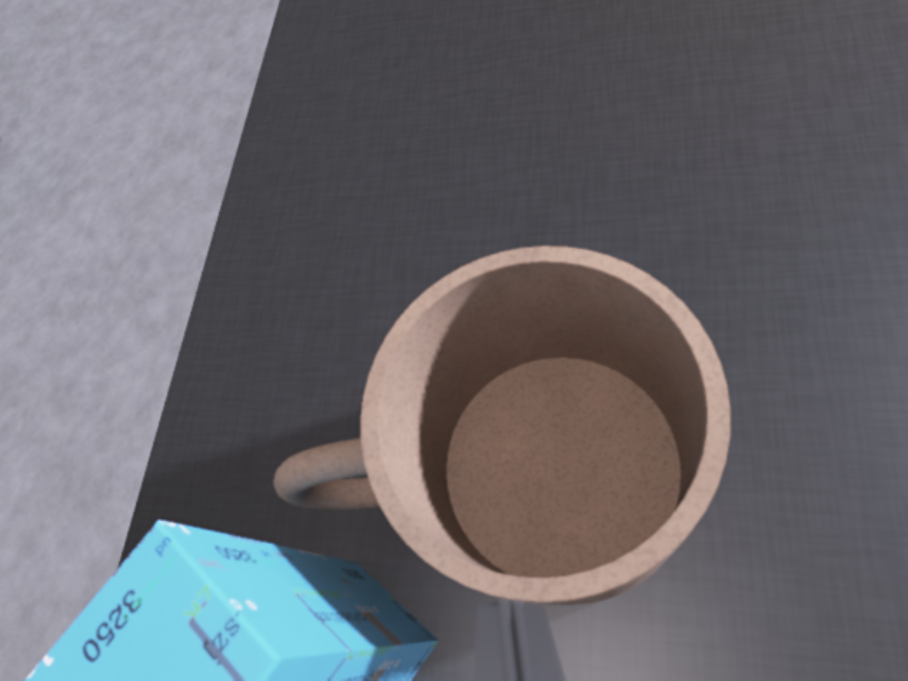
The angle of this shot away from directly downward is 28 degrees.
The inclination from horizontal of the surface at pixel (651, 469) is 0 degrees.
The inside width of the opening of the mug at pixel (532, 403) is 78 mm.
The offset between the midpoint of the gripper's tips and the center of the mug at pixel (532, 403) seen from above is 48 mm.
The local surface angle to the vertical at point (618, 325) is 0 degrees.
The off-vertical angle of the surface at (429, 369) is 0 degrees.
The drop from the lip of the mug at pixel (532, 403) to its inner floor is 67 mm.
